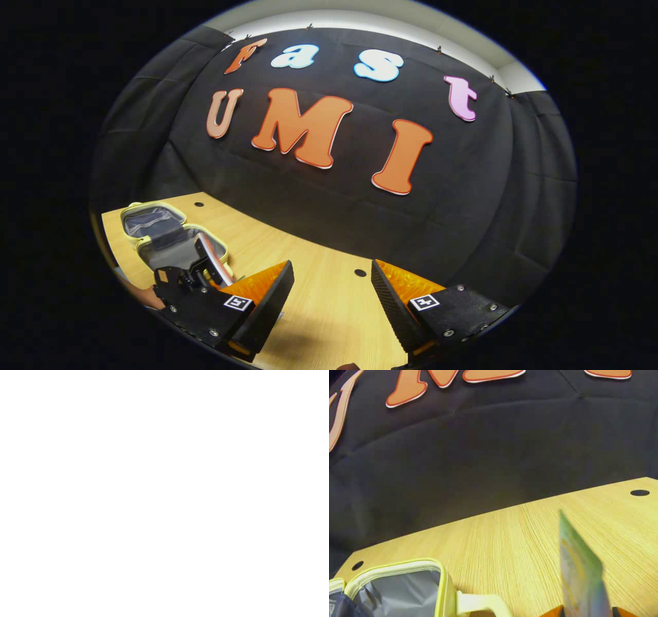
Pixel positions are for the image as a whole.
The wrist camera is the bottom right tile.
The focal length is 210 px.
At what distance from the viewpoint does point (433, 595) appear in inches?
10.04

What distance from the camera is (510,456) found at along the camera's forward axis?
0.56 m

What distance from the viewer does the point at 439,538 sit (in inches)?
21.12

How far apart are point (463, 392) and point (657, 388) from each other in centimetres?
59.4

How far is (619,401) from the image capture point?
1.582 ft

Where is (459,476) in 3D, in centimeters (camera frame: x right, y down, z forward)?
(-9.7, -5.2, 58.0)

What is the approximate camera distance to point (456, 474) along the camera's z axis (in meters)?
0.58

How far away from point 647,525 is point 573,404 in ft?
1.35

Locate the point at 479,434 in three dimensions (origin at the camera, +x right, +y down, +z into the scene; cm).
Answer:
(-4.8, -17.3, 53.4)

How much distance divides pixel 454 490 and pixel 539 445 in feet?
0.90

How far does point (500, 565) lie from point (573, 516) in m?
0.21

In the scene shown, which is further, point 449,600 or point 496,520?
point 496,520

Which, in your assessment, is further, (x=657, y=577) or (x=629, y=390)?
(x=629, y=390)

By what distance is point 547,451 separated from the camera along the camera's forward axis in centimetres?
55.0

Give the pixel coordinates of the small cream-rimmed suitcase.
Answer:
(395,614)

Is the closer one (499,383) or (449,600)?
(449,600)

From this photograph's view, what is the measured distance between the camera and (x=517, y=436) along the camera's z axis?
0.54m

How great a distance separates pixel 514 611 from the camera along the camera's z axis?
0.723 feet
